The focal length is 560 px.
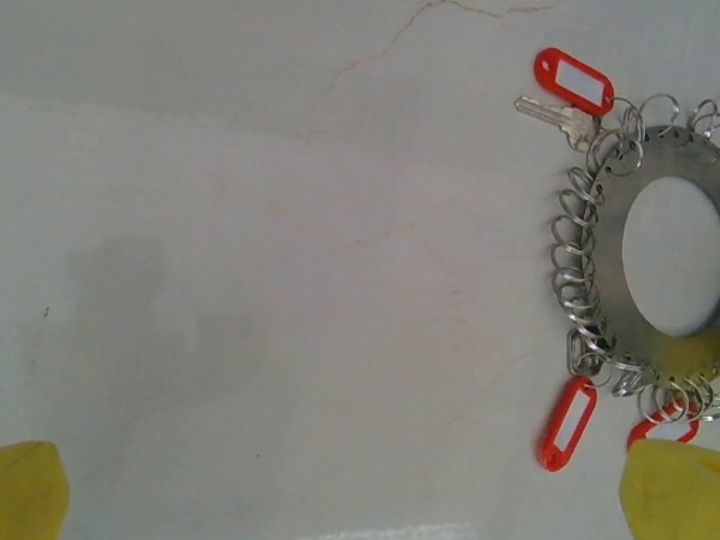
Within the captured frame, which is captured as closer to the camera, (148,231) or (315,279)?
(148,231)

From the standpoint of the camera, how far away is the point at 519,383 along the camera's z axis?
26.6 centimetres

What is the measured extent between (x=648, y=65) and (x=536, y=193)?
104 mm

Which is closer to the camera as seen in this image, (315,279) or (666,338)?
(315,279)

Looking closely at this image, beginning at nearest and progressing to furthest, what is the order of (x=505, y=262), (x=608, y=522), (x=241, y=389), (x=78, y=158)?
(x=78, y=158) < (x=241, y=389) < (x=505, y=262) < (x=608, y=522)

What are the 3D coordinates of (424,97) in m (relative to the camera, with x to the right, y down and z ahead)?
(0.028, -0.076, 0.245)

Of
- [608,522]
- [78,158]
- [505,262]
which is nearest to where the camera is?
[78,158]

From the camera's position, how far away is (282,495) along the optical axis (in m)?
0.221

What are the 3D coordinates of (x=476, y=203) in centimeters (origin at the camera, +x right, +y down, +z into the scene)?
(5.3, -3.0, 25.6)

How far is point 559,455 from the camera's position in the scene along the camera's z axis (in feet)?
0.894

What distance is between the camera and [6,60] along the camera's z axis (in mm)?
180

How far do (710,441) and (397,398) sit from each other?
20.0 centimetres

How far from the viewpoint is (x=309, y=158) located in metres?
0.224

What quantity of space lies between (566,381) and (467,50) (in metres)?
0.165

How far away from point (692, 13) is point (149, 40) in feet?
0.955

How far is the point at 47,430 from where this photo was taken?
186 mm

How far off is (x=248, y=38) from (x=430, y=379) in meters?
0.160

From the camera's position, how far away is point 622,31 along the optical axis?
0.959 ft

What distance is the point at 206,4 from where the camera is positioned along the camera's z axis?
20.7 cm

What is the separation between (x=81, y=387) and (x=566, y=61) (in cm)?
25.9

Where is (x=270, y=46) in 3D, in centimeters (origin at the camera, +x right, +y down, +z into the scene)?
(-3.6, -8.8, 21.7)

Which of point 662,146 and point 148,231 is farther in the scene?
point 662,146

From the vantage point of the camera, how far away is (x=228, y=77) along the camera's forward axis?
0.211 meters
